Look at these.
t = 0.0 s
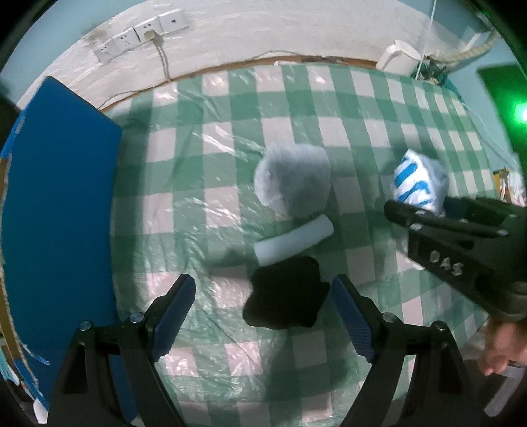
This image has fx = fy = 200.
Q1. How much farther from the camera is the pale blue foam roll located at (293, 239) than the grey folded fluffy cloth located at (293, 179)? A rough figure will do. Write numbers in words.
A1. twenty-eight millimetres

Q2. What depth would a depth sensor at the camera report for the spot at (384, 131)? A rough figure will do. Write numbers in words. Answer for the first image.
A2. one hundred eighty-eight millimetres

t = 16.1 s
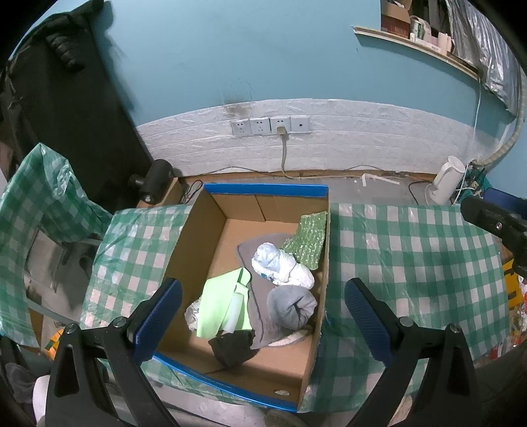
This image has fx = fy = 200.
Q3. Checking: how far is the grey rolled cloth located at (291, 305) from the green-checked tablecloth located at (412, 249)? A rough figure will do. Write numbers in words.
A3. three hundred seven millimetres

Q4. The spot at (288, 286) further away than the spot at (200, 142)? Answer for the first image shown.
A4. nope

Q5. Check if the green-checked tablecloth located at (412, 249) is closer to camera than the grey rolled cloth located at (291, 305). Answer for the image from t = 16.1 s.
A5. nope

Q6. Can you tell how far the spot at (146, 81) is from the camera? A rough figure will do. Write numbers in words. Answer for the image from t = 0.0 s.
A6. five hundred forty-nine millimetres

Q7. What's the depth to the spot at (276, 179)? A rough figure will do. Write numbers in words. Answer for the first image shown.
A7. one hundred thirty-two millimetres

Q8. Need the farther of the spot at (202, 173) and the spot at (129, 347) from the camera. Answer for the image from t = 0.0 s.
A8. the spot at (202, 173)

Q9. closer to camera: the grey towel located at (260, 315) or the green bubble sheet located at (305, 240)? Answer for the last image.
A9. the grey towel

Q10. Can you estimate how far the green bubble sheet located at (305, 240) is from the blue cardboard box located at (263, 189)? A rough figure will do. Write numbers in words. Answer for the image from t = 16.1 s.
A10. one hundred six millimetres

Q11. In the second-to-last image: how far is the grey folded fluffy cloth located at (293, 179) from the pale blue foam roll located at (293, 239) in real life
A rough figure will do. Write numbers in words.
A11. fifty-one millimetres

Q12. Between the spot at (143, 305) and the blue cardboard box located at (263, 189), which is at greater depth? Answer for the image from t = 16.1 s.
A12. the blue cardboard box located at (263, 189)

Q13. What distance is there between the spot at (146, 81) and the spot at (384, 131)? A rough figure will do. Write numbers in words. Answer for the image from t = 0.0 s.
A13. eight hundred twenty-four millimetres

